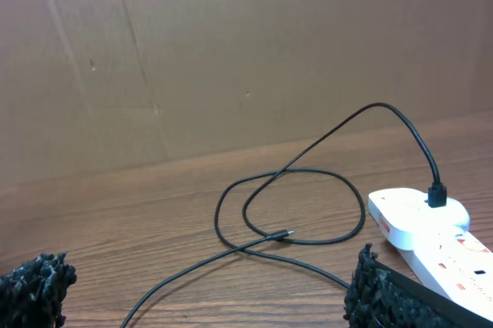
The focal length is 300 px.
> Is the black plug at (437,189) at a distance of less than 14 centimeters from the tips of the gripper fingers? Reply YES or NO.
NO
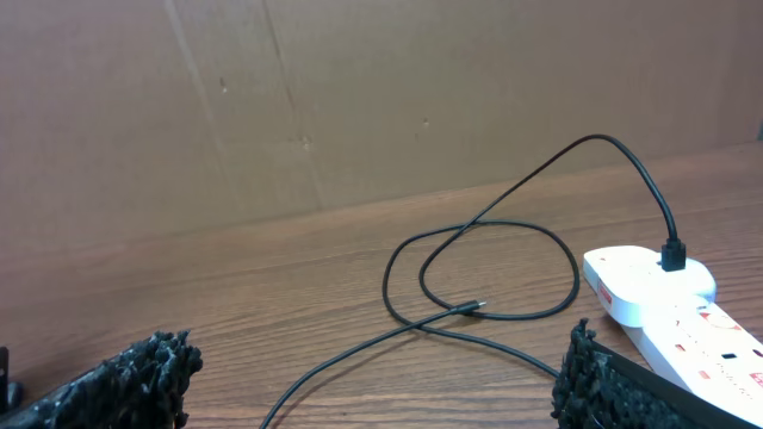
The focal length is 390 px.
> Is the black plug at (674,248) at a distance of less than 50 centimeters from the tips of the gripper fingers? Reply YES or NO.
YES
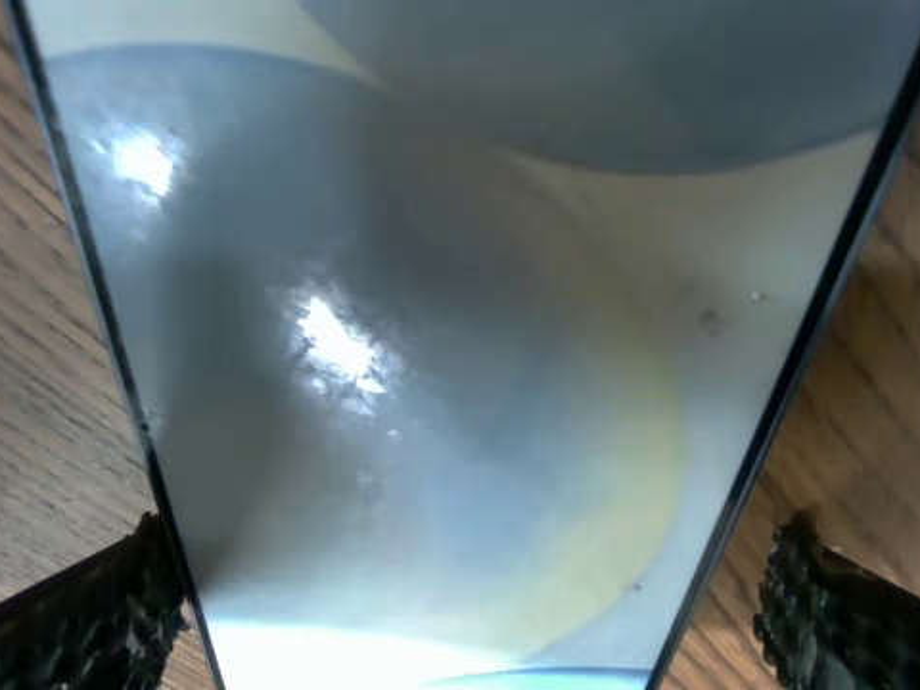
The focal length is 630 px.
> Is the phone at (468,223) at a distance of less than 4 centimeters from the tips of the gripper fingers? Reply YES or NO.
NO
